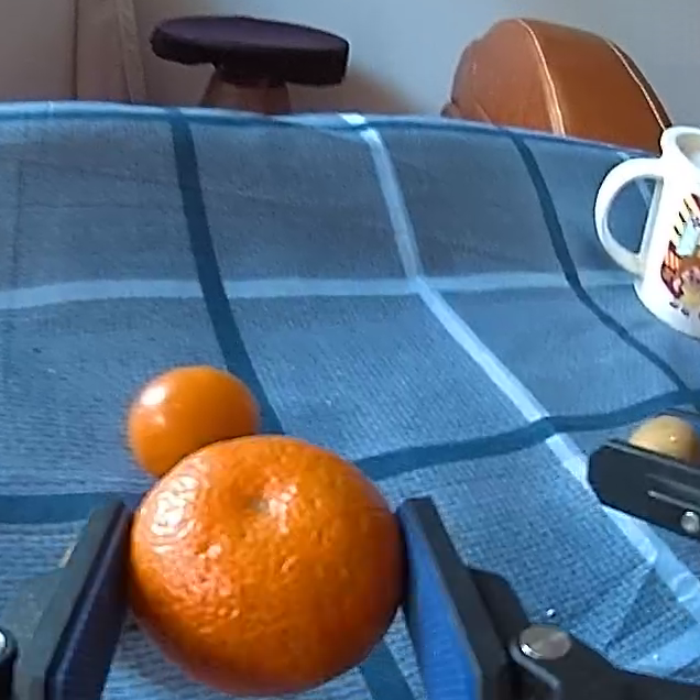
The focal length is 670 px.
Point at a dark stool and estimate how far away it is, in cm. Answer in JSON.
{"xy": [250, 54], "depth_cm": 179.7}
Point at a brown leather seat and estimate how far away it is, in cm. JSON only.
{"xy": [558, 76], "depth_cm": 112.0}
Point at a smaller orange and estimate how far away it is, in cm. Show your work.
Pixel: (192, 417)
Opposite edges: (126, 440), (245, 386)
Size in the image = √((245 − 126)² + (440 − 386)²) = 131 px
Real size ≈ 4.0 cm
Depth = focal length × real size ÷ size in the image = 670 × 4.0 ÷ 131 = 20.5 cm
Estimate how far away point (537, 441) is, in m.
0.237
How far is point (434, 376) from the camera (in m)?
0.265
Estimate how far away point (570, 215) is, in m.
0.365
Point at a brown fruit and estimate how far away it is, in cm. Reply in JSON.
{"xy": [668, 439], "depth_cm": 15.9}
